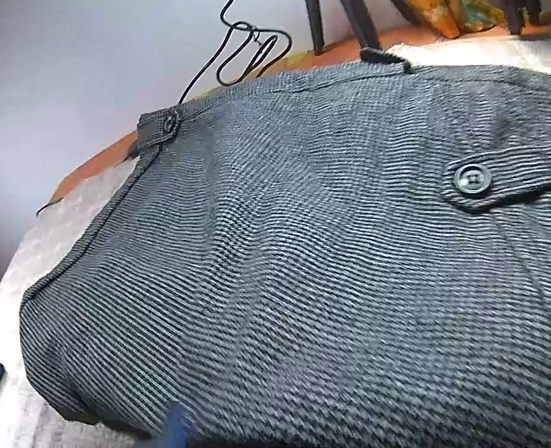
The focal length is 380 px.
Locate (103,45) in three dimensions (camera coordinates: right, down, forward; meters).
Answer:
(-0.195, -0.233, 0.391)

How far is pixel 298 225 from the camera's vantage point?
158 mm

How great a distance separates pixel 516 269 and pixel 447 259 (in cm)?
2.8

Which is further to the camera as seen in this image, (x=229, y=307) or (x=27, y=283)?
(x=27, y=283)

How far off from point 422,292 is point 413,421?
0.149 feet

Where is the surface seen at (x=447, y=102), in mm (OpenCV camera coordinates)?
(93, -69, 180)

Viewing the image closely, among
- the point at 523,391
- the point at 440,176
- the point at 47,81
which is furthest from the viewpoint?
the point at 47,81

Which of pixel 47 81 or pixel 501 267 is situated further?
pixel 47 81

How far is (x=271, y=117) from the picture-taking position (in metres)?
0.24

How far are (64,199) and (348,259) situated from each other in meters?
0.47

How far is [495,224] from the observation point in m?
0.13

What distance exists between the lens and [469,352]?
91 mm

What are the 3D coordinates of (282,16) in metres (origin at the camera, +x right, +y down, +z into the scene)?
(0.016, -0.221, 0.353)

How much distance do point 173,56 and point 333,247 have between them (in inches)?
14.19

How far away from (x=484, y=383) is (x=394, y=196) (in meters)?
0.09

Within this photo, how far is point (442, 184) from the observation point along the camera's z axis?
152 millimetres

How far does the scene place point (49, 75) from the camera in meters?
0.42

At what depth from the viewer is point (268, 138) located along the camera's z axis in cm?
22.7

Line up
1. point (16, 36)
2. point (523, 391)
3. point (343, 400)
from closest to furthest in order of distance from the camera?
point (523, 391) → point (343, 400) → point (16, 36)

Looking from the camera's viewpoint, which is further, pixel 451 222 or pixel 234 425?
pixel 451 222

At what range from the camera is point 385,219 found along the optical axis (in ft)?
0.49

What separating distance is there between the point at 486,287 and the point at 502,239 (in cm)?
2.5

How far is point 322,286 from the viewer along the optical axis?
0.444ft
